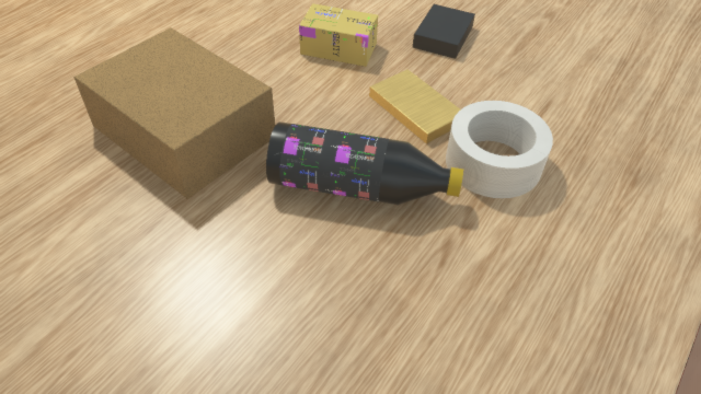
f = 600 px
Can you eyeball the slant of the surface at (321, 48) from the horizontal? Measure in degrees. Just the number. 90
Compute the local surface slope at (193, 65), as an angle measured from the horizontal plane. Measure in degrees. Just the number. 0
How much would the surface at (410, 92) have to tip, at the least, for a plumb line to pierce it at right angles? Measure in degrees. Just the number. 0
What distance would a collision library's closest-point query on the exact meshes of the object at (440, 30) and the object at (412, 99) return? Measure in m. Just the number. 0.072
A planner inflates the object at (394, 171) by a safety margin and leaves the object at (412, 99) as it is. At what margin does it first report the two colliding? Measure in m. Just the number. 0.059
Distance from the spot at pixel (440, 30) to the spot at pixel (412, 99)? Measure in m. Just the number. 0.155
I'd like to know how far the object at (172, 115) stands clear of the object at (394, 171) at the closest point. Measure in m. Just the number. 0.029
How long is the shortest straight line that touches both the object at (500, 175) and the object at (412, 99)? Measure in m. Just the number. 0.014
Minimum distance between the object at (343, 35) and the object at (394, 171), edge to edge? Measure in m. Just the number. 0.190
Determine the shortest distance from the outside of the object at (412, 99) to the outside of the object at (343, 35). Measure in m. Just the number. 0.053
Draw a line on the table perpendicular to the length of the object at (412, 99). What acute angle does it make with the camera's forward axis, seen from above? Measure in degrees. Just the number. 53
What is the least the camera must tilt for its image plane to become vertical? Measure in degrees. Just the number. 48
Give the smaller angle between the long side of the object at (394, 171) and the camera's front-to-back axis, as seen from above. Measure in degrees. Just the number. 80
